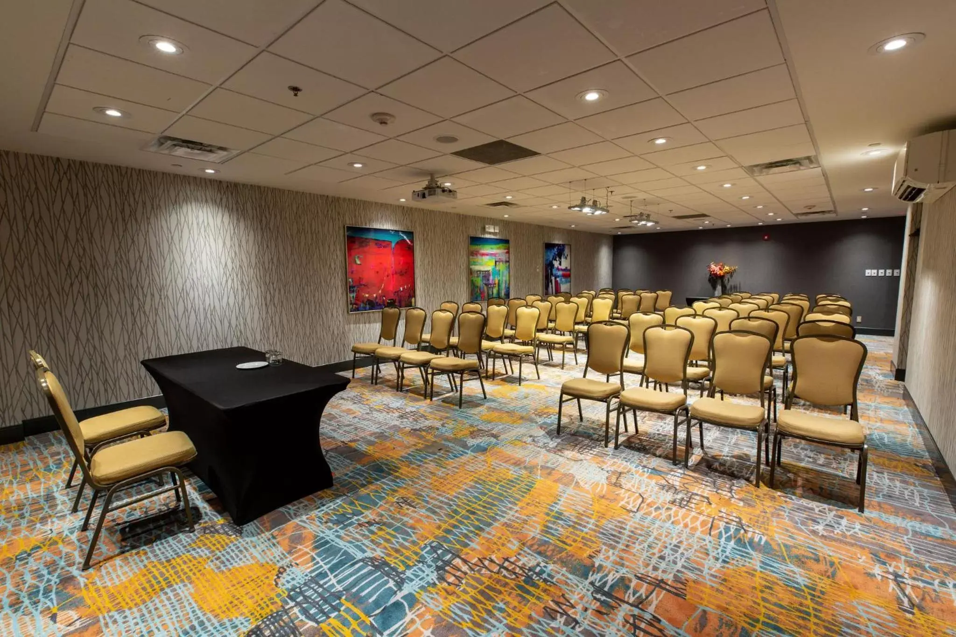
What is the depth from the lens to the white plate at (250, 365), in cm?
371.7
